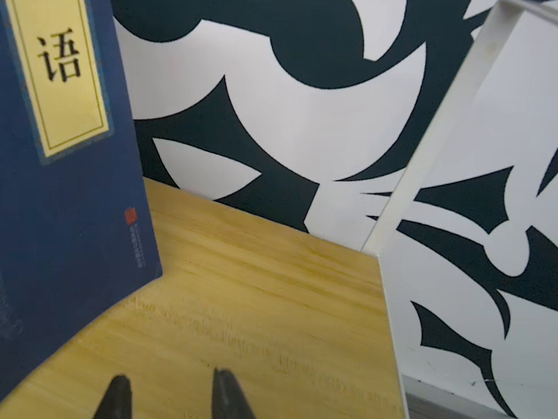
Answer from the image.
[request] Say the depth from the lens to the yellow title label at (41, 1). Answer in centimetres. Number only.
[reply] 11.4
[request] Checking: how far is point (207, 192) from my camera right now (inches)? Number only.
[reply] 16.5
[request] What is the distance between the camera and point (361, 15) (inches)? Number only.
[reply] 12.4
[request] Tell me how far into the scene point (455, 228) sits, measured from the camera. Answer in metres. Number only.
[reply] 0.419
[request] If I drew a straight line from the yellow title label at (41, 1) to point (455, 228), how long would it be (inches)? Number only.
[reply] 15.6
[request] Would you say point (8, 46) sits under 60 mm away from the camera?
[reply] no
